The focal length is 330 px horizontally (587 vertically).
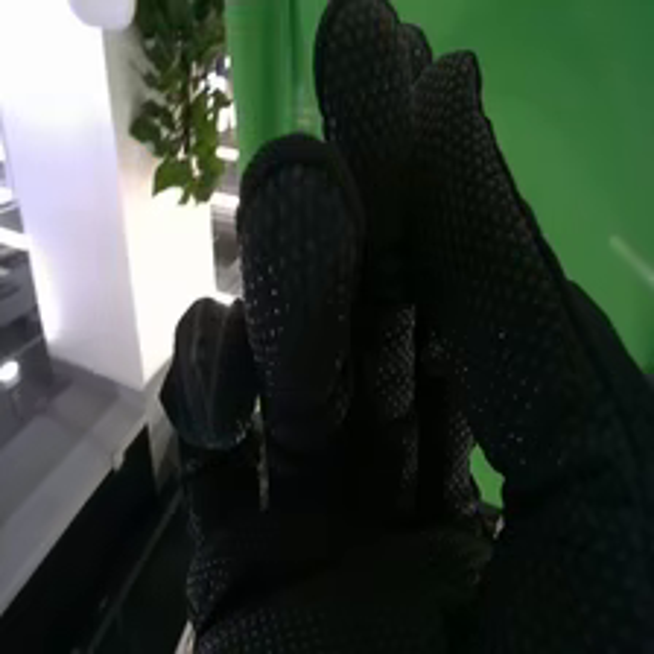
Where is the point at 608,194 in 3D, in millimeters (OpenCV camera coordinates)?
(832, -219, 976)

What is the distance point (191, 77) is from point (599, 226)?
2.693 metres

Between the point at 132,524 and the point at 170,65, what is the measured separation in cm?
211.5

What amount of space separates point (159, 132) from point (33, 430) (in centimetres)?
166.3

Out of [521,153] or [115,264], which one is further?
[115,264]

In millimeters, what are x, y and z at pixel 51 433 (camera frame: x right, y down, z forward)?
(-2221, 489, 2600)

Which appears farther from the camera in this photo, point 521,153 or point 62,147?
point 62,147

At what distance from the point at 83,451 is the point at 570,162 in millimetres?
3173

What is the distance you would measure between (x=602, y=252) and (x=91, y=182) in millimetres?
3120

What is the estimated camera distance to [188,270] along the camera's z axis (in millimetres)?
3340

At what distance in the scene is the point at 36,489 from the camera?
2287mm

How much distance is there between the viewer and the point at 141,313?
2.771 metres

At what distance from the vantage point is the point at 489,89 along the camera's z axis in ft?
3.279

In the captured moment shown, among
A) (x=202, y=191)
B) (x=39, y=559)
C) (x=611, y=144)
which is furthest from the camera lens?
(x=202, y=191)

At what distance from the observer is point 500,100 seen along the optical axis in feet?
3.272

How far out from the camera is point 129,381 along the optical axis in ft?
9.463

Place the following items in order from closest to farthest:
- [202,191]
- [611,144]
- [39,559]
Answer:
1. [611,144]
2. [39,559]
3. [202,191]

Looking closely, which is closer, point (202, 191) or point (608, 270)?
point (608, 270)

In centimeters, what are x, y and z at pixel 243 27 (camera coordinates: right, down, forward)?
(-29.6, -57.3, 112.6)

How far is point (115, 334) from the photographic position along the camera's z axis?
2.799 meters

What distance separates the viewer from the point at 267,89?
46.14 inches

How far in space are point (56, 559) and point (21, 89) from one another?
1.952 m

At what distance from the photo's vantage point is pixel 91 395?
113.86 inches
